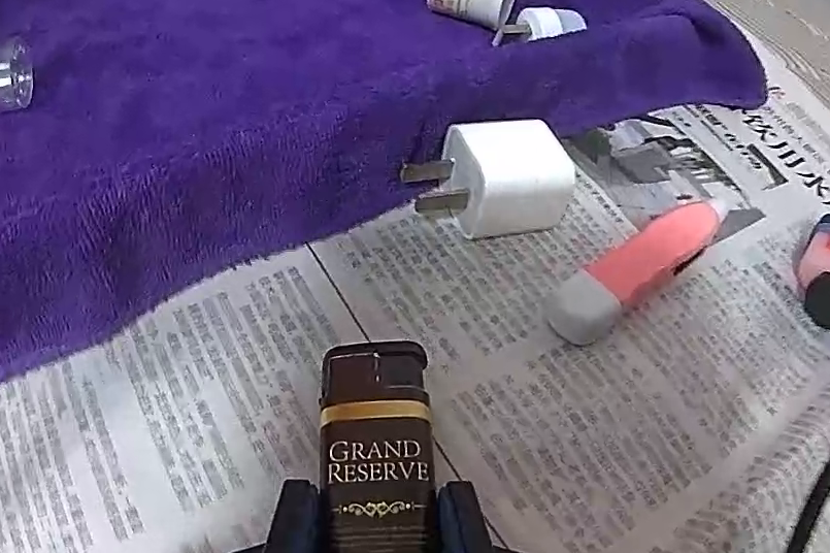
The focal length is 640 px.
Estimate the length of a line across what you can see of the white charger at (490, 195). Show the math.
Real size ≈ 3.2 cm
Endpoints: (482, 122), (495, 236)
Size in the image = √((495 − 482)² + (236 − 122)²) = 115 px
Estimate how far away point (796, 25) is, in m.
0.33
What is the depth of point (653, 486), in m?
0.14
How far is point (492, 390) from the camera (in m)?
0.15
